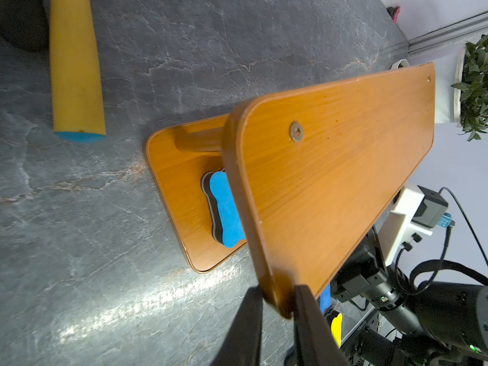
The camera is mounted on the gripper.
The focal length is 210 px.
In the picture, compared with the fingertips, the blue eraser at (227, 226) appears higher.
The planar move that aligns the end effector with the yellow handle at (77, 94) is 0.121 meters to the left and 0.075 meters up.
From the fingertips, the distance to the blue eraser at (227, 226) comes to 0.109 meters.
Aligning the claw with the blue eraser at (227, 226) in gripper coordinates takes 0.044 meters to the left and 0.036 meters down.
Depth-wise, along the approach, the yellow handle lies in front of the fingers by 0.073 meters.
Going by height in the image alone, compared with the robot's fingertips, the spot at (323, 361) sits lower.
